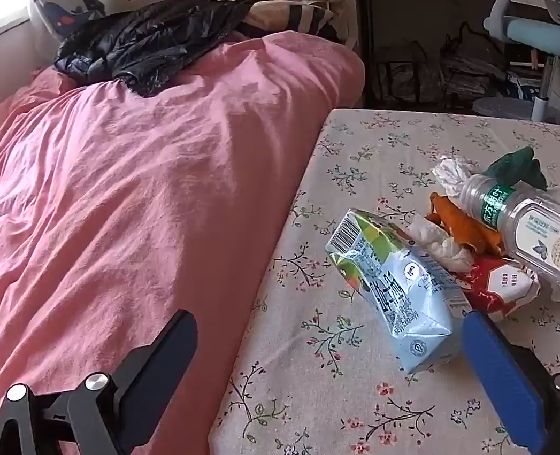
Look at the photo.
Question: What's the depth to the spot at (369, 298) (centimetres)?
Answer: 22.3 cm.

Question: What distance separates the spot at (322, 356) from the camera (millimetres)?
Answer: 222 mm.

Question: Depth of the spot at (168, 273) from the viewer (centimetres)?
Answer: 24.8 cm.

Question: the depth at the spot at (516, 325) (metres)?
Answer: 0.201 m.

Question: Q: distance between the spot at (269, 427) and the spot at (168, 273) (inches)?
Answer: 5.4 in.

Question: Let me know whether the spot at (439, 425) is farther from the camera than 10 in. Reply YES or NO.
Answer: NO.

